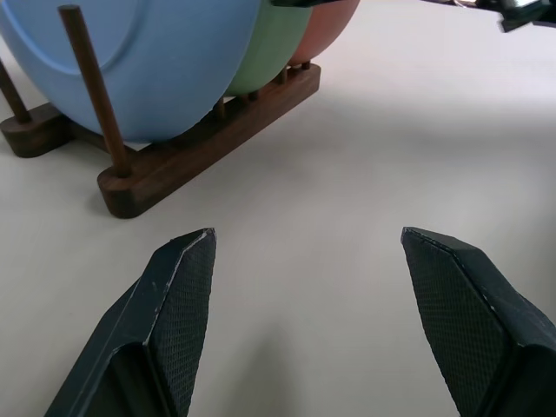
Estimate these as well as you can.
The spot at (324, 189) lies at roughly 8.0 in from the camera.
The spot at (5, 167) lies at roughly 8.1 in from the camera.
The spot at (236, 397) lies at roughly 4.5 in from the camera.
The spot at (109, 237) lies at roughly 6.7 in from the camera.
